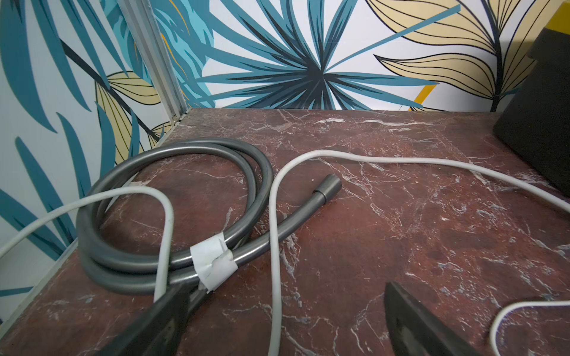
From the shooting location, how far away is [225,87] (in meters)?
0.422

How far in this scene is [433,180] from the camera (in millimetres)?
258

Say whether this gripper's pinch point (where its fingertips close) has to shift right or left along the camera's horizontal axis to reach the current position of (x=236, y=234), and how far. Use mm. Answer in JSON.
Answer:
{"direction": "left", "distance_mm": 43}

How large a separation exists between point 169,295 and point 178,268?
9.3 cm

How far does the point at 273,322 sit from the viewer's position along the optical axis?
15.9 centimetres

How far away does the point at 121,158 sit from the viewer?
1.102 feet

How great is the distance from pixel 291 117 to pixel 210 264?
28.9cm

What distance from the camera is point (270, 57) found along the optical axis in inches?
14.85

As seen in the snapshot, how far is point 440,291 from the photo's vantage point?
17.1 cm

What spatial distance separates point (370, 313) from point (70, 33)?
453 millimetres

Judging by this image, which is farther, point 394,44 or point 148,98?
point 148,98

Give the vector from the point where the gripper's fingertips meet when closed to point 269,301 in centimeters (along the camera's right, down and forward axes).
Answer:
(-1.2, 4.8, 7.4)

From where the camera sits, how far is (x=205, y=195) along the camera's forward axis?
0.250 metres

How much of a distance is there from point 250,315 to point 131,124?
1.195ft

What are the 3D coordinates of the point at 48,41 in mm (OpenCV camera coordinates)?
(-277, -149, 234)

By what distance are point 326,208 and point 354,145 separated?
127 mm

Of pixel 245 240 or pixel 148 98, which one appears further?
pixel 148 98

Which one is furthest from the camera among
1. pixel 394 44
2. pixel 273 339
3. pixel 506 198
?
pixel 394 44

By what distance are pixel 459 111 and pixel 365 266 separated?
1.375ft

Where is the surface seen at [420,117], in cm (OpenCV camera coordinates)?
(24.8, -10.1, 36.2)

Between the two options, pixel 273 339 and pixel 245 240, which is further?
pixel 245 240

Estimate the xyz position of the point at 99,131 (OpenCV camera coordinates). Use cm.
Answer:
(-27.5, -6.4, 29.6)

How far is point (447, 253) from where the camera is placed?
0.193 metres

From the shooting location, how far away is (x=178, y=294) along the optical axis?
0.087 m

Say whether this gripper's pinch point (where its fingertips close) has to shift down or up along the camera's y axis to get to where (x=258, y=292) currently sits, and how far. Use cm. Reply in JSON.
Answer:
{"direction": "down", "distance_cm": 4.4}

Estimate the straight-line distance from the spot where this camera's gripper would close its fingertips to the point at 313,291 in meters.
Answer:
0.093

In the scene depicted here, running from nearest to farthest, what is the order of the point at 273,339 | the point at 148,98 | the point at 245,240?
the point at 273,339 → the point at 245,240 → the point at 148,98
